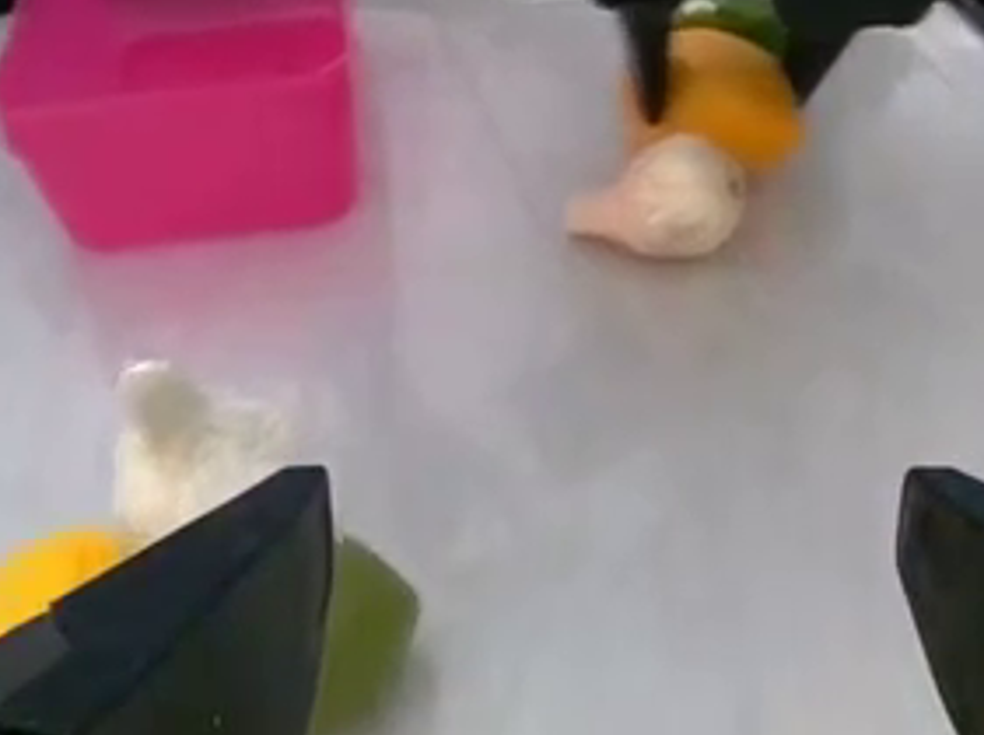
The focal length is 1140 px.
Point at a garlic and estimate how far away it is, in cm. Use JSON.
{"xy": [660, 208], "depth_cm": 37.7}
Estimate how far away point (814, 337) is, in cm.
36.9
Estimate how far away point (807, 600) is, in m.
0.298
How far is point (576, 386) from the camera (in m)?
0.359
